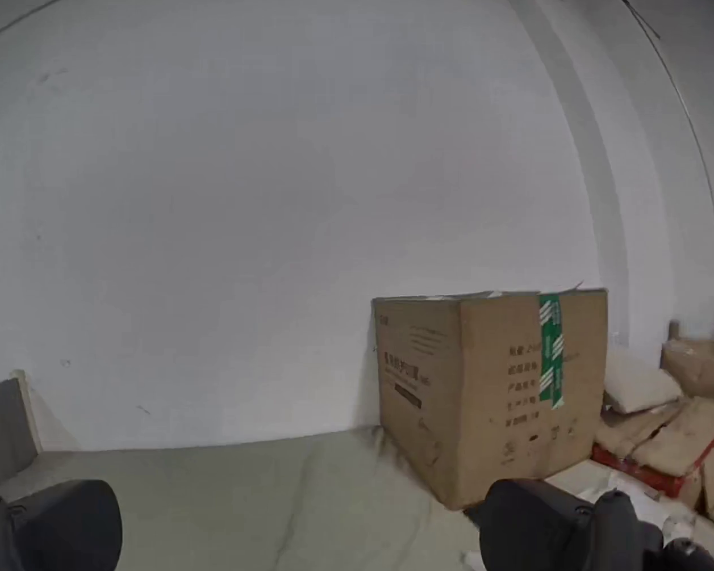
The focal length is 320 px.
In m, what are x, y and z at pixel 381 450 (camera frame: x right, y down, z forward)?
(0.099, 0.540, 0.977)

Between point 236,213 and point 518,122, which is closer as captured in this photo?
point 236,213

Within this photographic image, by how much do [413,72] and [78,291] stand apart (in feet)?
5.704

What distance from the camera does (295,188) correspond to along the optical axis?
1.179 metres

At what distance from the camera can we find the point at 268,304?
44.59 inches

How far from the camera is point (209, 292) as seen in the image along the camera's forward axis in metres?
1.078

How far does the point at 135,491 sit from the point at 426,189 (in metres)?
1.522

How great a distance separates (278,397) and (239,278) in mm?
467

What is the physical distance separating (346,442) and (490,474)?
0.556 meters

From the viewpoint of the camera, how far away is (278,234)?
115.5 centimetres

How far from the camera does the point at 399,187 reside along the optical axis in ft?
4.214

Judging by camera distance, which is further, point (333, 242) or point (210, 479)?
point (333, 242)

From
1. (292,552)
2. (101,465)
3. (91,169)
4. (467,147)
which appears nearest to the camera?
(292,552)

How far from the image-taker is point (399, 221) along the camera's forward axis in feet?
4.189

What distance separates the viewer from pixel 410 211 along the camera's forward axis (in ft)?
4.238

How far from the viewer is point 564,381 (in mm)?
707

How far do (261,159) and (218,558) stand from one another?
4.149 ft

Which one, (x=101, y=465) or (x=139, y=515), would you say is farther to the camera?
(x=101, y=465)

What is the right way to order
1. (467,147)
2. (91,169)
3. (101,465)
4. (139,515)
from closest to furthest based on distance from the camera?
1. (139,515)
2. (101,465)
3. (91,169)
4. (467,147)

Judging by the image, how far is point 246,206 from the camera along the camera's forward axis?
112.9cm

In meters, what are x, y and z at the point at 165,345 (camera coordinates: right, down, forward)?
(-0.696, 0.206, 1.019)

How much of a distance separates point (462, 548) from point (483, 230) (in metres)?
1.216

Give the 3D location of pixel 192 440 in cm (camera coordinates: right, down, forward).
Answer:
(-61.9, 58.8, 101.5)
